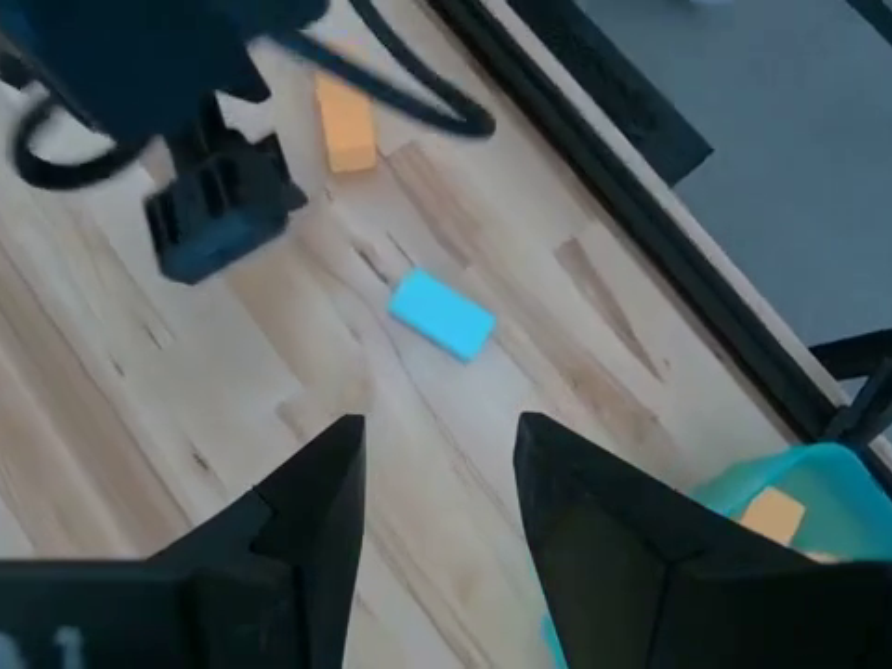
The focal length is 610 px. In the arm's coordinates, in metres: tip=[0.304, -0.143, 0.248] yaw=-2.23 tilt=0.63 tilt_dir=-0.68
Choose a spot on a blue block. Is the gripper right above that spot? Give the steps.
Blue block: pixel (428, 305)
Spot straight below the gripper: (394, 488)
Gap right in the image ≈ 0.019 m
Gap up in the image ≈ 0.107 m
Image right, in the arm's axes = (cos(yaw), sin(yaw)) = (cos(-2.23), sin(-2.23)) = (-0.612, -0.790)
Image up, in the arm's axes = (-sin(yaw), cos(yaw)) = (0.790, -0.612)
Move = gap right · image right + gap up · image up = 0.019 · (-0.612, -0.790) + 0.107 · (0.790, -0.612) = (0.073, -0.080) m
New position = tip + move = (0.304, -0.143) + (0.073, -0.080) = (0.377, -0.223) m
Distance to move = √(0.073² + (-0.080)²) = 0.108 m
Lined up (within 0.02 m)? 0.108 ≥ 0.02, so no
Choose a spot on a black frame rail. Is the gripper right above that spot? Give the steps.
Black frame rail: pixel (796, 398)
Spot straight below the gripper: (394, 488)
Gap right in the image ≈ 0.247 m
Gap up in the image ≈ 0.055 m
Image right, in the arm's axes = (cos(yaw), sin(yaw)) = (cos(-2.23), sin(-2.23)) = (-0.612, -0.790)
Image up, in the arm's axes = (-sin(yaw), cos(yaw)) = (0.790, -0.612)
Move = gap right · image right + gap up · image up = 0.247 · (-0.612, -0.790) + 0.055 · (0.790, -0.612) = (-0.108, -0.229) m
New position = tip + move = (0.304, -0.143) + (-0.108, -0.229) = (0.196, -0.372) m
Distance to move = √((-0.108)² + (-0.229)²) = 0.253 m
Lined up (within 0.02 m)? 0.253 ≥ 0.02, so no
